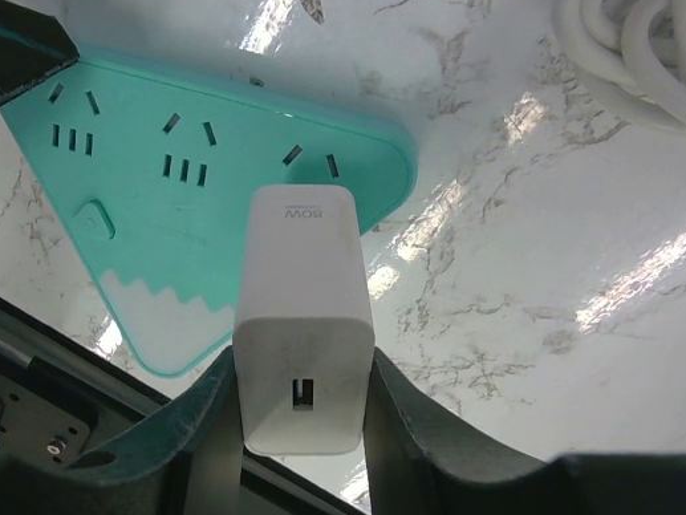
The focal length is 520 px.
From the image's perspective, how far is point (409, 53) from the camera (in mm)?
178

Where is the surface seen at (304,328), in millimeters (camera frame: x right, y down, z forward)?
(-9, 16, 114)

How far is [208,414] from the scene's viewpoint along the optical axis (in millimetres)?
91

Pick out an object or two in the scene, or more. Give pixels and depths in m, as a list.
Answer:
- strip (208, 177): 0.173 m
- plug (303, 296): 0.117 m

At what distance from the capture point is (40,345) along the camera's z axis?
294 millimetres

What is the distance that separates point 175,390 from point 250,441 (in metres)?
0.177

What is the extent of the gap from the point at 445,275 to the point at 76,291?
0.185 meters

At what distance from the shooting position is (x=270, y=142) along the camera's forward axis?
16.6 centimetres

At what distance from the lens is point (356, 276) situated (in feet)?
0.404

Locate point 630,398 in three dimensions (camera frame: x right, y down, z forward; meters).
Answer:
(0.129, 0.064, 0.236)

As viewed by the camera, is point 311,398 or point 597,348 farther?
point 597,348

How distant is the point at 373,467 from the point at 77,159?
143 millimetres

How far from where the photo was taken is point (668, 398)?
233 mm

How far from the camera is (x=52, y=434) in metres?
0.309

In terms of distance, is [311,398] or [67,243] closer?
[311,398]

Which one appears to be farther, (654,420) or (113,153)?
(654,420)

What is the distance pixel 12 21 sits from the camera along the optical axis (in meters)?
0.145

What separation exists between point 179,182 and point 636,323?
187 millimetres
